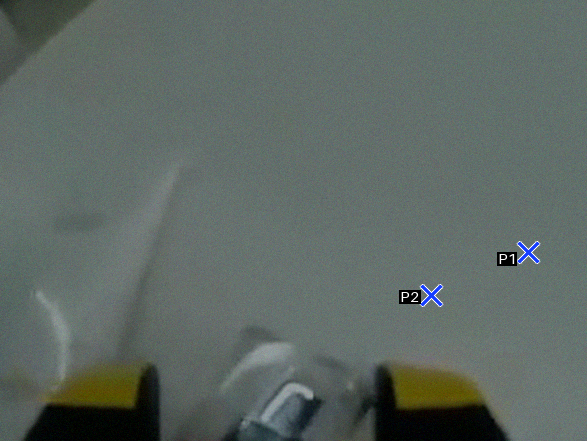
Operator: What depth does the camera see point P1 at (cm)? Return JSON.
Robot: {"value_cm": 14.1}
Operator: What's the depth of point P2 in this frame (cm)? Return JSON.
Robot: {"value_cm": 14.1}
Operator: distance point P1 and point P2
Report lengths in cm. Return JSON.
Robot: {"value_cm": 4.1}
